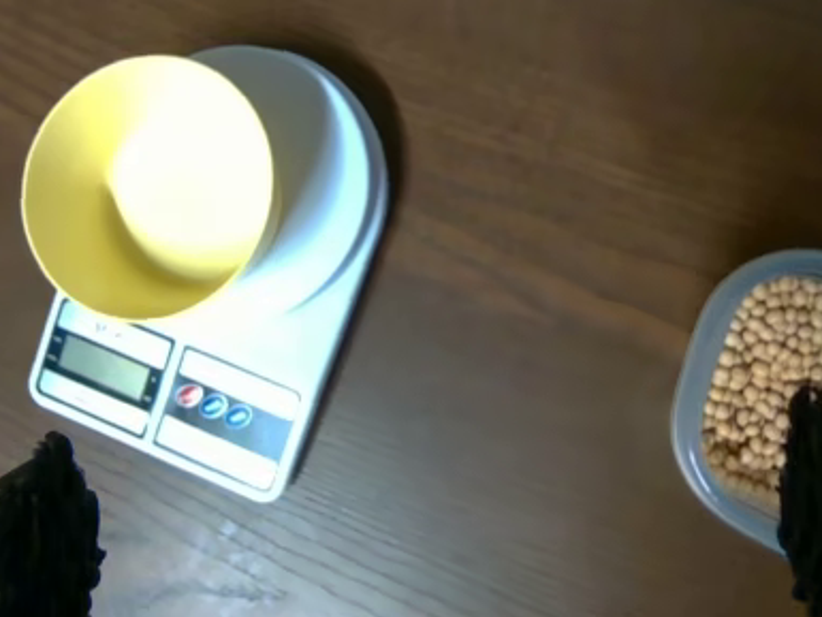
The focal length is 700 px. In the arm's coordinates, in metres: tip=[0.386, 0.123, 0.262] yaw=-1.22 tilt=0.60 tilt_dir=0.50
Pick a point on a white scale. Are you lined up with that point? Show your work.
White scale: pixel (274, 417)
Going straight down, the gripper lands at: (471, 392)
Error right in the picture ~ -0.098 m
Error up in the picture ~ -0.012 m
Picture right, in the arm's axes = (cos(yaw), sin(yaw)) = (cos(-1.22), sin(-1.22)) = (0.344, -0.939)
Picture up, in the arm's axes = (-sin(yaw), cos(yaw)) = (0.939, 0.344)
Move = error right * picture right + error up * picture up = -0.098 * (0.344, -0.939) + (-0.012) * (0.939, 0.344) = (-0.045, 0.088) m
Goal = tip + move = (0.386, 0.123) + (-0.045, 0.088) = (0.341, 0.211) m
Length of the move = sqrt((-0.045)**2 + 0.088**2) = 0.099 m
Lined up (within 0.02 m)? 0.099 >= 0.02, so no
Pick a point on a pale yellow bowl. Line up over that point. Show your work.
Pale yellow bowl: pixel (148, 184)
Going straight down, the gripper lands at: (471, 392)
Error right in the picture ~ -0.159 m
Error up in the picture ~ 0.102 m
Picture right, in the arm's axes = (cos(yaw), sin(yaw)) = (cos(-1.22), sin(-1.22)) = (0.344, -0.939)
Picture up, in the arm's axes = (-sin(yaw), cos(yaw)) = (0.939, 0.344)
Move = error right * picture right + error up * picture up = -0.159 * (0.344, -0.939) + 0.102 * (0.939, 0.344) = (0.041, 0.184) m
Goal = tip + move = (0.386, 0.123) + (0.041, 0.184) = (0.427, 0.307) m
Length of the move = sqrt(0.041**2 + 0.184**2) = 0.189 m
Lined up already (within 0.02 m)? 0.189 >= 0.02, so no
